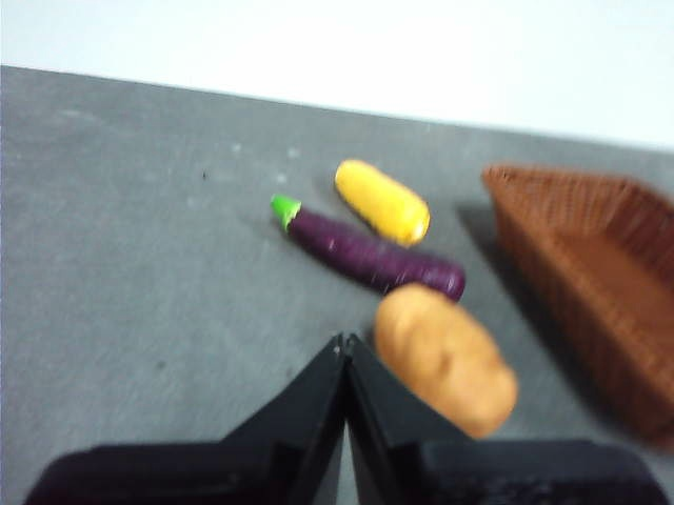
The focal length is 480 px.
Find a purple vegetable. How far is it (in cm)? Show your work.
Pixel: (369, 251)
Opposite edges: (279, 223), (461, 294)
Size in the image = √((461 − 279)² + (294 − 223)²) = 195 px
Real size ≈ 15.8 cm
Depth = focal length × real size ÷ size in the image = 480 × 15.8 ÷ 195 = 38.9 cm
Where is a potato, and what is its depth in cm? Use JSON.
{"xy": [448, 359], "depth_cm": 24.2}
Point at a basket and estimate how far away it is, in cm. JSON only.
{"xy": [600, 264], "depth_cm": 45.7}
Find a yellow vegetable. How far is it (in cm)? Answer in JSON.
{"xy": [381, 201], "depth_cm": 43.3}
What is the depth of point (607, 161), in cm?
75.4
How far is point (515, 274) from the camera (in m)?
0.432
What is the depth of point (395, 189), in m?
0.440
